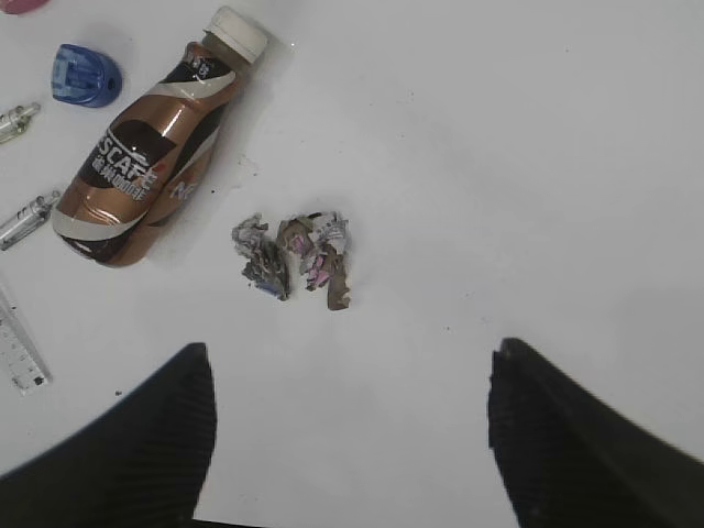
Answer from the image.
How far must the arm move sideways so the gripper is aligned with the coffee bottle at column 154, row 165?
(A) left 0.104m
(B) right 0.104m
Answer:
A
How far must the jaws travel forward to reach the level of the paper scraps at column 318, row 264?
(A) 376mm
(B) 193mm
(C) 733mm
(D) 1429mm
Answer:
B
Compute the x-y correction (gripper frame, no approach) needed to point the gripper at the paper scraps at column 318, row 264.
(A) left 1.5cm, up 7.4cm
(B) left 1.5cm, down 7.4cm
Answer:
B
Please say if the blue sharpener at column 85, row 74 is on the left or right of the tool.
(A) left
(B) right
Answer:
A
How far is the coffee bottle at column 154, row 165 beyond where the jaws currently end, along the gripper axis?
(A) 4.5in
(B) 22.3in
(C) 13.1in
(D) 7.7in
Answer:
D
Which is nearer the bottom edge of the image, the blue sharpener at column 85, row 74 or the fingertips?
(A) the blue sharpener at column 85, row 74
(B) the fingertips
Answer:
B
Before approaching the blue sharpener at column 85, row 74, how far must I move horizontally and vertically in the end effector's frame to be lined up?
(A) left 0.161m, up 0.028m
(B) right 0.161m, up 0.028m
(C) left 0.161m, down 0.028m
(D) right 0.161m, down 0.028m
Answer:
A
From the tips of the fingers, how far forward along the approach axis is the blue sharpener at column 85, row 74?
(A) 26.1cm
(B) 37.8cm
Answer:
A
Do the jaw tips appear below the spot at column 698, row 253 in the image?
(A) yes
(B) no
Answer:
A
